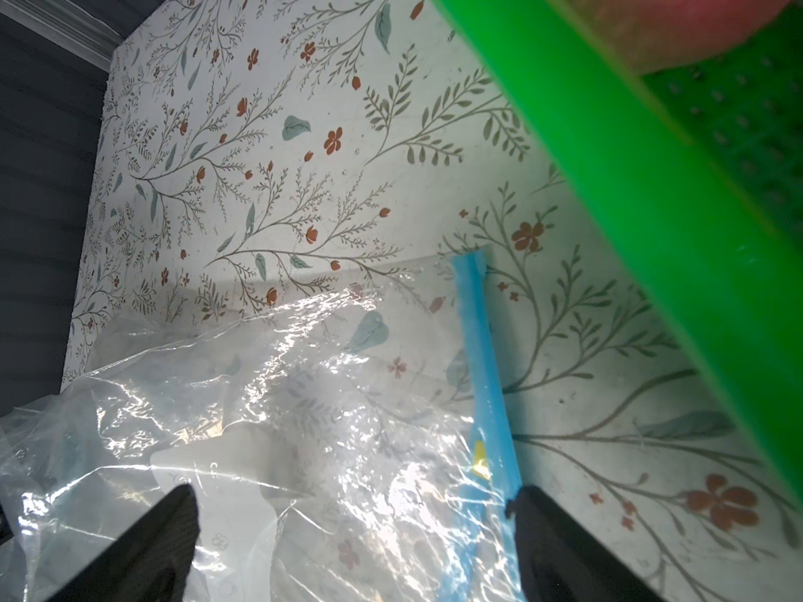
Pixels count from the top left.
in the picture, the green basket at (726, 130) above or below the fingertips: above
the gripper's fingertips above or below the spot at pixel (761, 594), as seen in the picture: above
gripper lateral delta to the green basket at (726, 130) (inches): right: 4.8
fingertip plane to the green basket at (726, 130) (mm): 68
